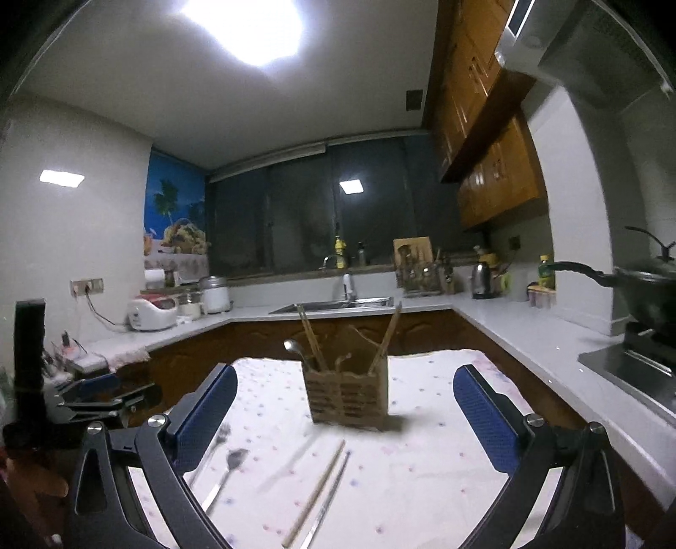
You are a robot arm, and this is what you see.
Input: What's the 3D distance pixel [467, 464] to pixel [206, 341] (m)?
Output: The distance is about 1.53 meters.
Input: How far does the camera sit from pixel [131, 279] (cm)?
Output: About 136 centimeters from the camera.
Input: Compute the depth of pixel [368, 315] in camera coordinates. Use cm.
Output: Approximately 152 centimeters.
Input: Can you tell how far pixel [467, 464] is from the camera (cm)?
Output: It's about 28 centimeters away.
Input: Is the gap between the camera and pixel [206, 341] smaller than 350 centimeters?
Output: Yep
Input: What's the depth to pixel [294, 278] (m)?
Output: I'd estimate 2.17 meters.
